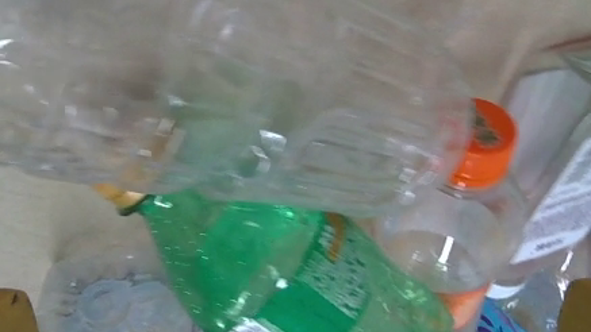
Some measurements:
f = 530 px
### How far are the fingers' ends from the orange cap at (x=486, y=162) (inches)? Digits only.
4.4

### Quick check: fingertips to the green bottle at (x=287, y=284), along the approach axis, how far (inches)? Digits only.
2.0

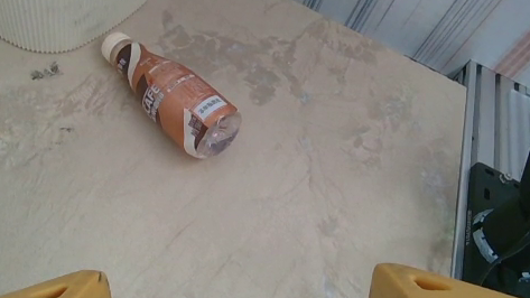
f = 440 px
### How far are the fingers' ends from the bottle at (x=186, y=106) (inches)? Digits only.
11.3

